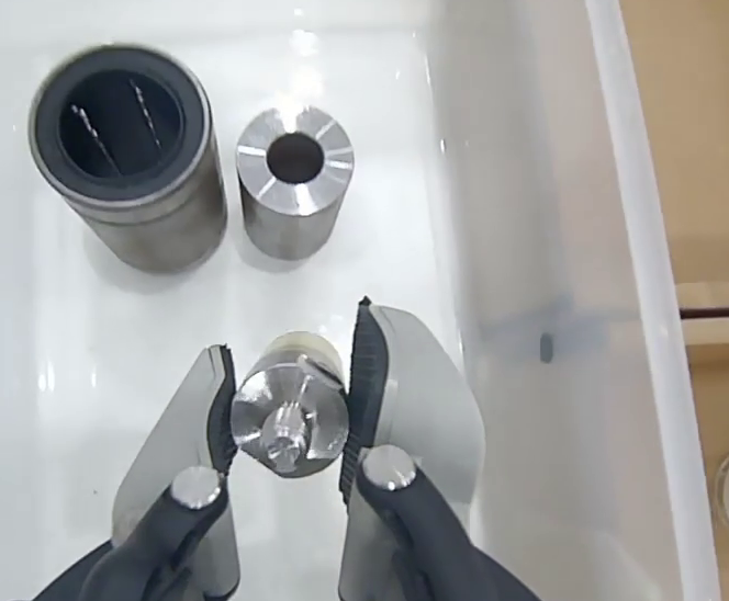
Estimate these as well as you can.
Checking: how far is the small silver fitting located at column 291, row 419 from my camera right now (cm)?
10.3 cm from the camera.
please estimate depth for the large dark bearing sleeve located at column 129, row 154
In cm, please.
It's about 17.7 cm away.
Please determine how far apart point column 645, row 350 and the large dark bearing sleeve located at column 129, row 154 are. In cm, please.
I get 16.7 cm.
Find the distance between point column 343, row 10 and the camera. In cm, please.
I'd estimate 22.6 cm.
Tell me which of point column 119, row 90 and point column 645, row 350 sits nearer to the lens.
It looks like point column 645, row 350 is nearer.
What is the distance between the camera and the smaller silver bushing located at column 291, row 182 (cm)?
I'd say 17.5 cm.
